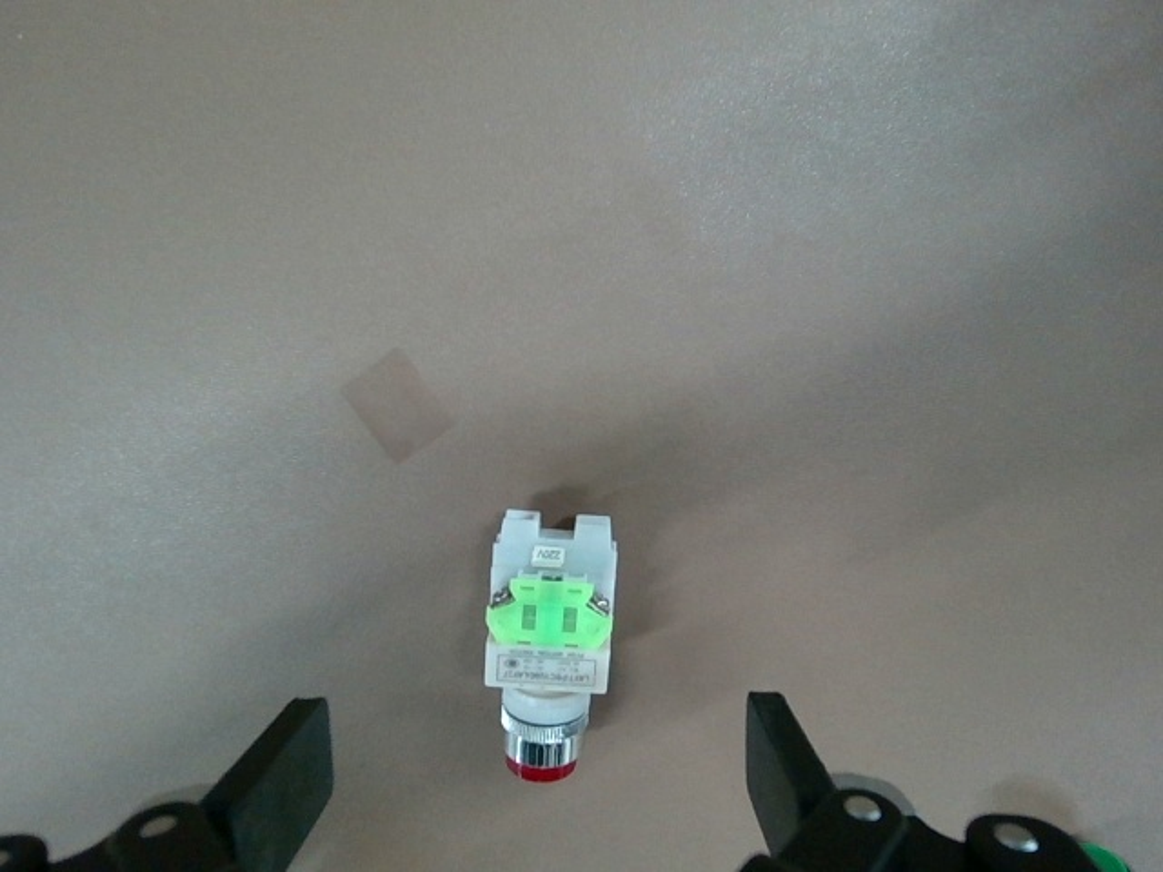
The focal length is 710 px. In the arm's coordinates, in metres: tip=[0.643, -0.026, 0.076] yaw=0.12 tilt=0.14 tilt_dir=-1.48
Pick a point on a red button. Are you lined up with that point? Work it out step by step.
Red button: at (547, 636)
Spot straight below the gripper: (551, 634)
Gap right in the image ~ -0.001 m
Gap up in the image ~ -0.001 m
Image right, in the arm's axes = (cos(yaw), sin(yaw)) = (cos(0.12), sin(0.12)) = (0.993, 0.120)
Image up, in the arm's axes = (-sin(yaw), cos(yaw)) = (-0.120, 0.993)
Move = gap right * image right + gap up * image up = -0.001 * (0.993, 0.120) + (-0.001) * (-0.120, 0.993) = (-0.001, -0.001) m
Target = tip + move = (0.643, -0.026) + (-0.001, -0.001) = (0.642, -0.027) m
Distance to move = sqrt((-0.001)**2 + (-0.001)**2) = 0.001 m
Lined up (within 0.02 m)? 0.001 < 0.02, so yes
